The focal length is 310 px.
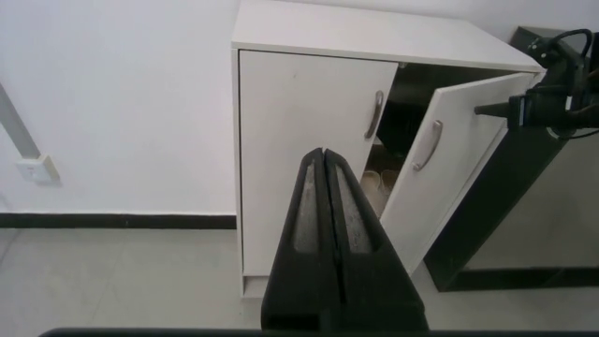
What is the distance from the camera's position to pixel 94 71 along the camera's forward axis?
743mm

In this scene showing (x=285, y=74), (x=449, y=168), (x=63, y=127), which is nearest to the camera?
(x=285, y=74)

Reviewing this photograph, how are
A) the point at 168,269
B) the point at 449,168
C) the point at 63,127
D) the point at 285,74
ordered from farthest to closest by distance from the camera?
the point at 168,269 → the point at 63,127 → the point at 449,168 → the point at 285,74

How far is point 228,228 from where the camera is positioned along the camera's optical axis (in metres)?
1.145

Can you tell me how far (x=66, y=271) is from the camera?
0.977 m

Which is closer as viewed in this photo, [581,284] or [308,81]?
[308,81]

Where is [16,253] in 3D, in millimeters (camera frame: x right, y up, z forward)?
(-932, -273, 1002)

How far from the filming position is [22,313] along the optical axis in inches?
34.72

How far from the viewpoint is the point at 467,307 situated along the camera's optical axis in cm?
104.7

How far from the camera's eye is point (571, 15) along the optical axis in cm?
75.5

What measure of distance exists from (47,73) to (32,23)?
4.49 inches

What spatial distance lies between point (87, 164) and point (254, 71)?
29.27 inches

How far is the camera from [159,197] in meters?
1.030

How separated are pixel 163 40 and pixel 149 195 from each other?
52.7 cm

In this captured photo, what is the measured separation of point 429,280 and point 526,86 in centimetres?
77.9

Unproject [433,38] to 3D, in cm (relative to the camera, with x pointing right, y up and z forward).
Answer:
(25.6, 25.0, 57.3)

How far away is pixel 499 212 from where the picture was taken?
0.802 metres

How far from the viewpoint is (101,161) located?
0.916 meters

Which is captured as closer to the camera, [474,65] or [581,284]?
[474,65]

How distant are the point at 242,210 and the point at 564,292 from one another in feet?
4.170

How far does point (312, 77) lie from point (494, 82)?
0.307 m

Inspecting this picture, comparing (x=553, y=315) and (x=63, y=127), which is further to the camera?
(x=553, y=315)

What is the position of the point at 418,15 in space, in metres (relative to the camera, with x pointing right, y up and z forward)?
(0.287, 0.369, 0.720)
